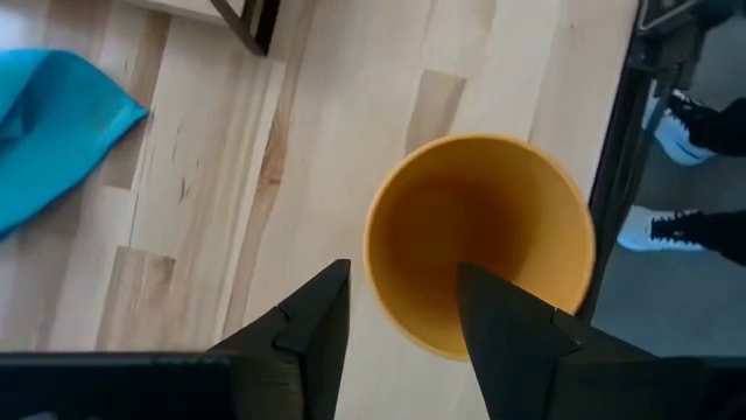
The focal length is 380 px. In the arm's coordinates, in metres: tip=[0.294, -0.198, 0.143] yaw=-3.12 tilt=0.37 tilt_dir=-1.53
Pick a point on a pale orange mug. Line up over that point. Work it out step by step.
Pale orange mug: pixel (434, 221)
Where the gripper would land: (394, 246)
Error right in the image ≈ 0.027 m
Error up in the image ≈ 0.017 m
Image right, in the arm's axes = (cos(yaw), sin(yaw)) = (cos(-3.12), sin(-3.12)) = (-1.000, -0.022)
Image up, in the arm's axes = (-sin(yaw), cos(yaw)) = (0.022, -1.000)
Move = error right × image right + error up × image up = 0.027 × (-1.000, -0.022) + 0.017 × (0.022, -1.000) = (-0.027, -0.018) m
Target = tip + move = (0.294, -0.198) + (-0.027, -0.018) = (0.267, -0.216) m
Distance to move = √((-0.027)² + (-0.018)²) = 0.032 m
Lined up to begin with (within 0.02 m)? 0.032 ≥ 0.02, so no
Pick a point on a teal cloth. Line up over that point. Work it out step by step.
Teal cloth: pixel (68, 112)
Where the gripper would land: (394, 246)
Error right in the image ≈ -0.218 m
Error up in the image ≈ 0.092 m
Image right, in the arm's axes = (cos(yaw), sin(yaw)) = (cos(-3.12), sin(-3.12)) = (-1.000, -0.022)
Image up, in the arm's axes = (-sin(yaw), cos(yaw)) = (0.022, -1.000)
Move = error right × image right + error up × image up = -0.218 × (-1.000, -0.022) + 0.092 × (0.022, -1.000) = (0.220, -0.087) m
Target = tip + move = (0.294, -0.198) + (0.220, -0.087) = (0.514, -0.285) m
Distance to move = √(0.220² + (-0.087)²) = 0.237 m
Lined up to begin with (within 0.02 m)? 0.237 ≥ 0.02, so no
